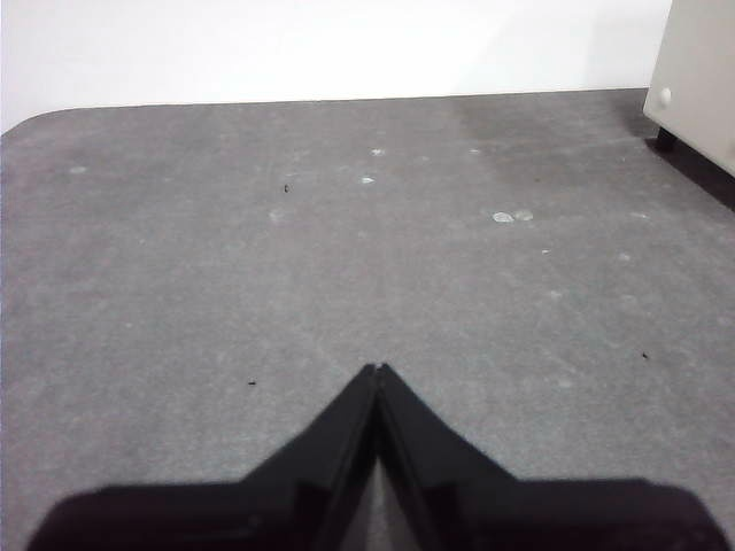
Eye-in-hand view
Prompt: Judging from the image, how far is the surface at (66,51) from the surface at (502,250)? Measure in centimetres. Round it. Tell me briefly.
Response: Looks like 60 cm.

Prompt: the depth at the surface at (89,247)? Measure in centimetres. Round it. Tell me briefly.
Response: Estimated at 40 cm.

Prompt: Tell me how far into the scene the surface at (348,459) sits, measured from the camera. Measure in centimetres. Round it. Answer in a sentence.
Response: It's roughly 9 cm from the lens.

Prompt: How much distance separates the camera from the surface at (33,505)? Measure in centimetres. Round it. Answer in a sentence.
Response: That's 22 cm.

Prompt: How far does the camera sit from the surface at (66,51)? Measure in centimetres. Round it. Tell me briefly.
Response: Close to 64 cm.

